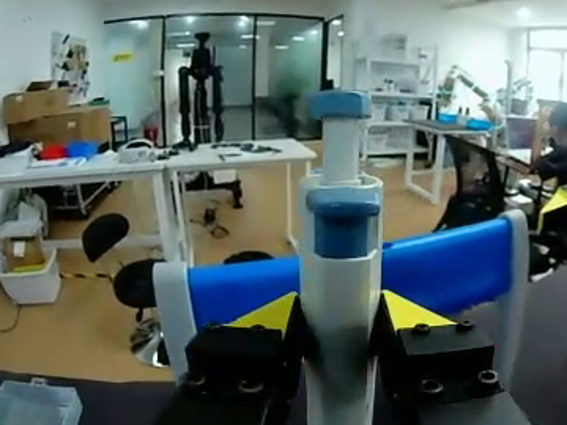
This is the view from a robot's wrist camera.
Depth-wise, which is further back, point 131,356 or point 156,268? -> point 131,356
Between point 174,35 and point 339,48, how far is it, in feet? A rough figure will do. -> 9 feet
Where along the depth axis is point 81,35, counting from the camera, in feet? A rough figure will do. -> 12 feet
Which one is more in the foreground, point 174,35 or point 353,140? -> point 353,140
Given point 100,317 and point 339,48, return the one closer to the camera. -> point 100,317
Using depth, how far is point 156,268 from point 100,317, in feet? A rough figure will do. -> 6 feet
